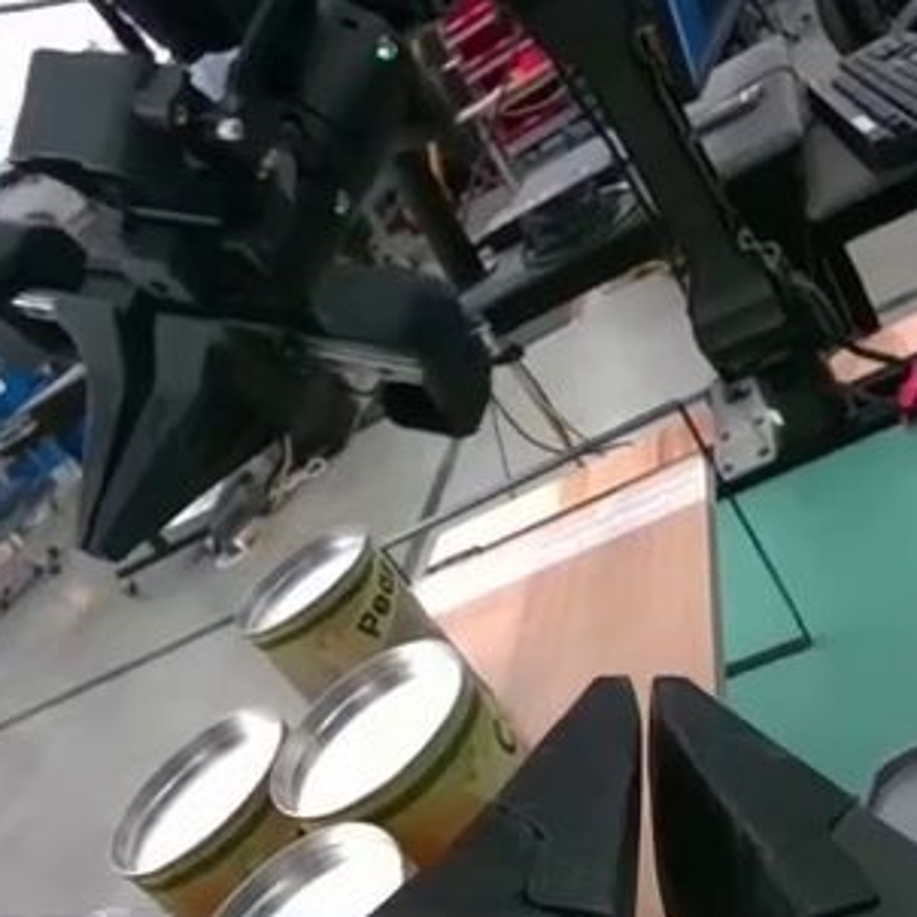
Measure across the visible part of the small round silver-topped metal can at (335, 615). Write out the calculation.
Real size ~ 6.3 cm
Edge pixels: (270, 658), (400, 574)
Size in pixels = sqrt((400 - 270)**2 + (658 - 574)**2) = 155 px
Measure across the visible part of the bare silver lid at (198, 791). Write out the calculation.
Real size ~ 6.7 cm
Edge pixels: (113, 860), (281, 726)
Size in pixels = sqrt((281 - 113)**2 + (860 - 726)**2) = 215 px
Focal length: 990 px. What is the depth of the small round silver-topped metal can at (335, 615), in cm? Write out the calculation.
Distance from the camera = focal length * real size / size in pixels = 990 * 6.3 / 155 = 40.2 cm
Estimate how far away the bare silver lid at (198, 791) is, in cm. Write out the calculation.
Distance from the camera = focal length * real size / size in pixels = 990 * 6.7 / 215 = 30.9 cm
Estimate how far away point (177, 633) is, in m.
3.839
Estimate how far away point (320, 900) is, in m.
0.235
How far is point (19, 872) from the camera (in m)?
2.920
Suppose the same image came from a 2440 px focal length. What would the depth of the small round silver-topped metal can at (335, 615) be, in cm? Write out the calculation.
Distance from the camera = focal length * real size / size in pixels = 2440 * 6.3 / 155 = 99.2 cm
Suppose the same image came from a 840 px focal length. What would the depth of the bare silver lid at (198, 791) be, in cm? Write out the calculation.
Distance from the camera = focal length * real size / size in pixels = 840 * 6.7 / 215 = 26.2 cm
